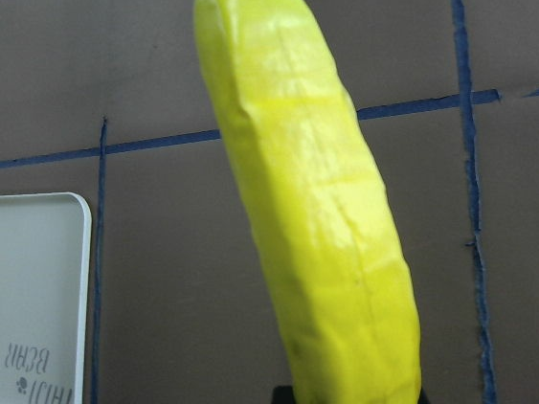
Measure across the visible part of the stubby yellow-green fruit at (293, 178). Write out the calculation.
Real span ≈ 3.9 cm
Edges: (240, 194), (371, 156)
Span in the image = sqrt((371 - 240)^2 + (194 - 156)^2) = 136 px
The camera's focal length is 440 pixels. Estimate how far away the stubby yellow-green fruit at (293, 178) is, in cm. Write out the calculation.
Depth = focal length * real span / span in the image = 440 * 3.9 / 136 = 12.6 cm
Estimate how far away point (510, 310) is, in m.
0.32
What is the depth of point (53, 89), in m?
0.57
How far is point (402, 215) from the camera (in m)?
0.36
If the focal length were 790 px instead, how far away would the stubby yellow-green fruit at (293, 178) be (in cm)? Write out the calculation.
Depth = focal length * real span / span in the image = 790 * 3.9 / 136 = 22.7 cm
